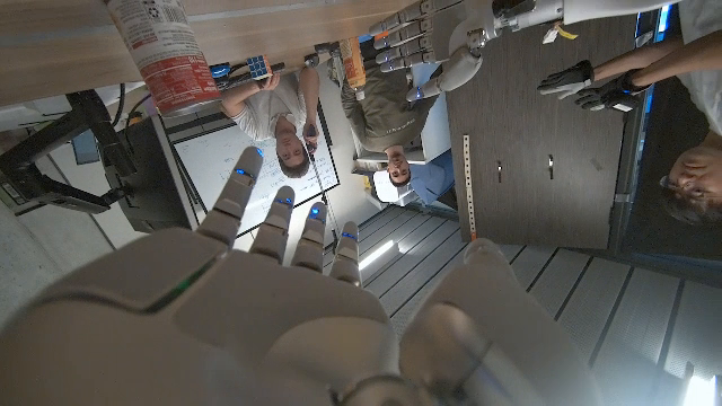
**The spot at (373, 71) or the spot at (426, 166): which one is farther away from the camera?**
The spot at (426, 166), I'd say.

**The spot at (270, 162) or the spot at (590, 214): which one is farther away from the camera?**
The spot at (270, 162), I'd say.

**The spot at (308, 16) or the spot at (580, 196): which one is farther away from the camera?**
The spot at (580, 196), I'd say.

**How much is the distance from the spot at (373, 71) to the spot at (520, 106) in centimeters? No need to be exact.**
Just about 94 centimetres.

